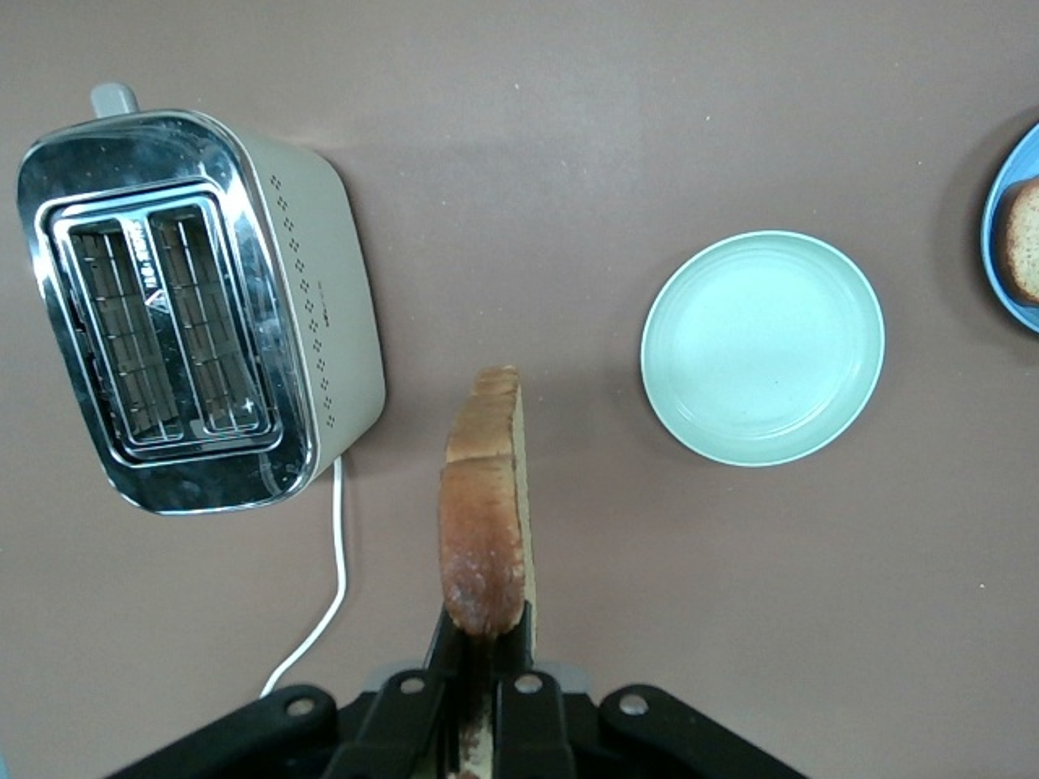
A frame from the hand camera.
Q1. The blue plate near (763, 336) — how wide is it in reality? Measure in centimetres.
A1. 19.9 cm

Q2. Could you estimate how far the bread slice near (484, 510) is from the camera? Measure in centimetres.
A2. 13.6 cm

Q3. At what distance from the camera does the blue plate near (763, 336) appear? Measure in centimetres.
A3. 53.6 cm

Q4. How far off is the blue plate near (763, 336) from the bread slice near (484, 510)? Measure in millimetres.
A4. 459 mm

